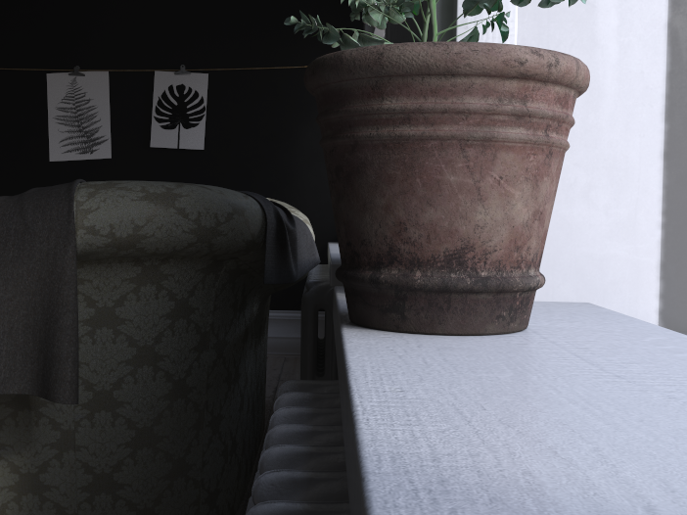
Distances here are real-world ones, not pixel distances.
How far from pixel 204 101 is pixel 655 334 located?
18.4ft

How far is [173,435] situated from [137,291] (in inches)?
17.9

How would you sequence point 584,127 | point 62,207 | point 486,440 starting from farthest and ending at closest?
point 62,207
point 584,127
point 486,440

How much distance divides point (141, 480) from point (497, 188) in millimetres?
1809

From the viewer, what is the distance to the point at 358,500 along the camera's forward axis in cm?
48

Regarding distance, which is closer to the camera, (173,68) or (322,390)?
(322,390)

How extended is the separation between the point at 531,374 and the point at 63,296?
5.30 feet

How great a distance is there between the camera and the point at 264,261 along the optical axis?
2565 millimetres

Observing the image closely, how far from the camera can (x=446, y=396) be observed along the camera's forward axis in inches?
27.7

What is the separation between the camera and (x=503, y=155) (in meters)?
1.02

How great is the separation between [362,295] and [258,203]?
1.53 metres

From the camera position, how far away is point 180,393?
101 inches

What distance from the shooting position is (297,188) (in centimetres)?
648

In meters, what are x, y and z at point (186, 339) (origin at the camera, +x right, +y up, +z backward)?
(-0.47, -0.24, -2.58)

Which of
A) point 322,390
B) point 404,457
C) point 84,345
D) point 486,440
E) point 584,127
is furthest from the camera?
point 84,345

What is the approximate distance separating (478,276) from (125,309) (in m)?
1.59

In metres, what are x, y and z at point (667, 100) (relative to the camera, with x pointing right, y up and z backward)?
(0.57, 0.27, -1.53)

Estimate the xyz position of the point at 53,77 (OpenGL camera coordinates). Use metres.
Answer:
(-2.17, 1.34, -6.40)

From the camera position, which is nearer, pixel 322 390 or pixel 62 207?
pixel 322 390

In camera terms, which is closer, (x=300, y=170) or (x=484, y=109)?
(x=484, y=109)

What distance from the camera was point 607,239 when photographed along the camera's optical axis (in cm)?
154

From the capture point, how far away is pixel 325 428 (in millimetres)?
976

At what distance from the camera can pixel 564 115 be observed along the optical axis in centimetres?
106
